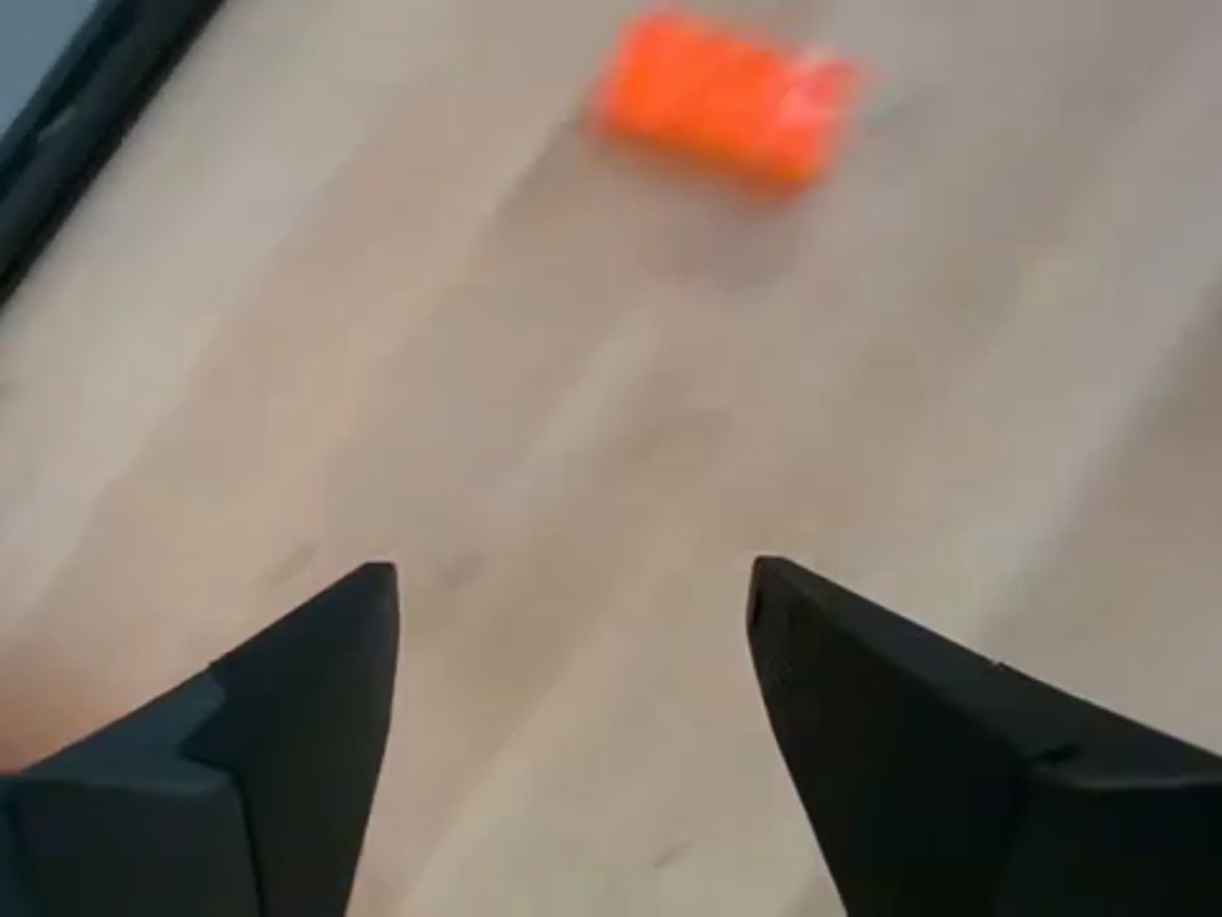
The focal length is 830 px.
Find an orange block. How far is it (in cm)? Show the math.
Position in the image: (739, 103)
Opposite edges: (615, 62), (838, 132)
Size in pixels = √((838 − 615)² + (132 − 62)²) = 234 px
True size ≈ 6.6 cm
Depth = focal length × true size ÷ size in pixels = 830 × 6.6 ÷ 234 = 23.4 cm
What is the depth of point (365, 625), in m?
0.088
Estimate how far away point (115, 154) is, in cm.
26.1
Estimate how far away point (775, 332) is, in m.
0.247
